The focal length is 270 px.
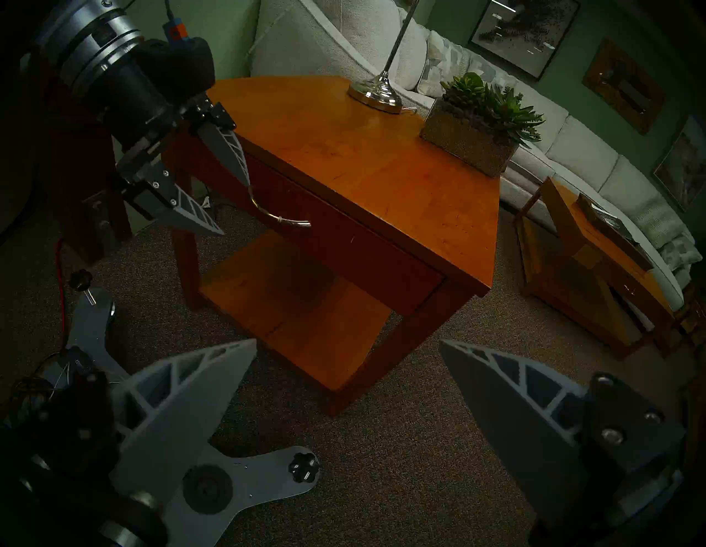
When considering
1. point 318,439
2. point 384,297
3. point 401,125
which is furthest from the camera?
point 318,439

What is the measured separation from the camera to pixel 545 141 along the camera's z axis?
2.23m

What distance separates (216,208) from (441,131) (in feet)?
3.02

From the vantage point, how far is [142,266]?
0.81 metres

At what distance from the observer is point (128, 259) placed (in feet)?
2.64

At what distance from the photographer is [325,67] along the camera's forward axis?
0.81 metres

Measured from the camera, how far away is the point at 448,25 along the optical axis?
7.278 ft

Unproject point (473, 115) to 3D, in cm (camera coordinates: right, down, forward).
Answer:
(26.2, -32.5, 51.9)

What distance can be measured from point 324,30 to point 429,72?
4.402 feet

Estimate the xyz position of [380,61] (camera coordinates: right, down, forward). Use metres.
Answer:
(0.128, -0.841, 0.977)

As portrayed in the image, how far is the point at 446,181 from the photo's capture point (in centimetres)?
44.9

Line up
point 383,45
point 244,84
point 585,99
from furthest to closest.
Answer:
point 585,99 > point 383,45 > point 244,84

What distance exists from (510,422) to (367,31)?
121.1cm

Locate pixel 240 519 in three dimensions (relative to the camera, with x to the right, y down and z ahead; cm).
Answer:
(-23.9, 55.0, 49.0)

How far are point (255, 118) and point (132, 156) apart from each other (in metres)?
0.25

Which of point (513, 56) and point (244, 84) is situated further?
point (513, 56)

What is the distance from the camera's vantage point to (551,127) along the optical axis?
2.16 m

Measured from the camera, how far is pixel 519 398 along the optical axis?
0.06 meters

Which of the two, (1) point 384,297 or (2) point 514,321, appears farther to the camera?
(2) point 514,321

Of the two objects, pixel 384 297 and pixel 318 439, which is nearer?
pixel 384 297

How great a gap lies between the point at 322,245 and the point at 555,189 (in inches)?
73.23

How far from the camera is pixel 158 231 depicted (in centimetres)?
91.8

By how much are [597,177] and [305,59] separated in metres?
2.86
